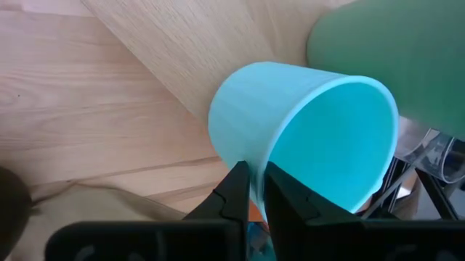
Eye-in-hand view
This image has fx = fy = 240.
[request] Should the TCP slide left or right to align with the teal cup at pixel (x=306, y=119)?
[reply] right
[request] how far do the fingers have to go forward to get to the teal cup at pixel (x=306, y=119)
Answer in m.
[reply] 0.064
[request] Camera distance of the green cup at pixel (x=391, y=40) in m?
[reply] 0.118
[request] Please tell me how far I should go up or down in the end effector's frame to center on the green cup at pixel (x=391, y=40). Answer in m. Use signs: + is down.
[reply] -0.059
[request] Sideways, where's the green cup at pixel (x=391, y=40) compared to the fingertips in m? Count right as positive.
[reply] 0.069
